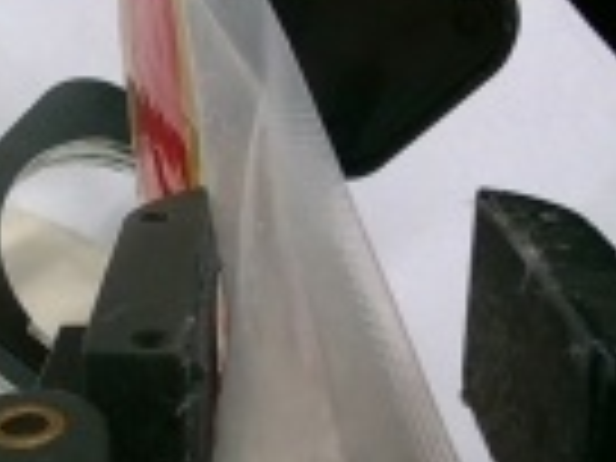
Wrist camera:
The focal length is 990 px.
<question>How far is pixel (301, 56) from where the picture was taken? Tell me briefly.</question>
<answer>Somewhere near 8.7 in.</answer>
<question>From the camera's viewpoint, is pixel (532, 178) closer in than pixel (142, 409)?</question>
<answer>no</answer>
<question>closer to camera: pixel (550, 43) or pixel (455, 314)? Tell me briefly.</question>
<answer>Pixel (455, 314).</answer>
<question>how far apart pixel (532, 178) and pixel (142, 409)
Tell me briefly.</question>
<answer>approx 14.4 in</answer>
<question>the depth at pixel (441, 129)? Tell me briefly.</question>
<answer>Depth: 16.2 in.</answer>
